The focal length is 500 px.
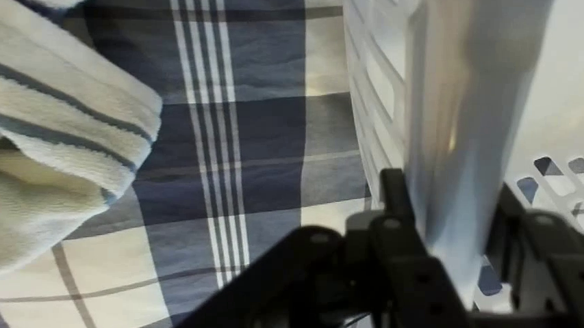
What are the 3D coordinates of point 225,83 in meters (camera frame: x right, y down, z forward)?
(-0.053, -0.066, 0.418)

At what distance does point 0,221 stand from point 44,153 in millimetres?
54

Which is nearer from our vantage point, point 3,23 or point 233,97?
point 3,23

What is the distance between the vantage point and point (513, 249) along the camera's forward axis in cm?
13.2

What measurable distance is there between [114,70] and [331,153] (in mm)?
228

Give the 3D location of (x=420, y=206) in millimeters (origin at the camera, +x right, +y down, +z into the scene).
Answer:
(37, 12, 143)

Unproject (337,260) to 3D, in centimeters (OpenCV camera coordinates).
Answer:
(1.1, 2.3, 11.9)

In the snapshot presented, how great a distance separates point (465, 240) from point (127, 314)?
1.781 feet

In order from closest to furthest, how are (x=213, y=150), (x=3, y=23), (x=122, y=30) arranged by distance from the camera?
(x=3, y=23) → (x=122, y=30) → (x=213, y=150)

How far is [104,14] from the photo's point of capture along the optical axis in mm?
361

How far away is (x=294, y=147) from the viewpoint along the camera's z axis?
0.48 m

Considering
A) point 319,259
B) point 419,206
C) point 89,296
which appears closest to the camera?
point 319,259

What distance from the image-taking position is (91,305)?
1.921ft

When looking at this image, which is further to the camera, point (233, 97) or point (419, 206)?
point (233, 97)

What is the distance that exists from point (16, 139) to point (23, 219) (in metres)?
0.06

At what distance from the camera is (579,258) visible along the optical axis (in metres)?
0.10

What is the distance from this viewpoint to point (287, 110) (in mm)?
449

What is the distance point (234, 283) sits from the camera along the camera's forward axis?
0.349 ft

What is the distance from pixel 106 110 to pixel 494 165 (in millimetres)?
269

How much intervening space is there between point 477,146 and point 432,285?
44 mm

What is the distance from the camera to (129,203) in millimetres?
492

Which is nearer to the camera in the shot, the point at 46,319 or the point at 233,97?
the point at 233,97

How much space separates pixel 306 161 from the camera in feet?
1.64
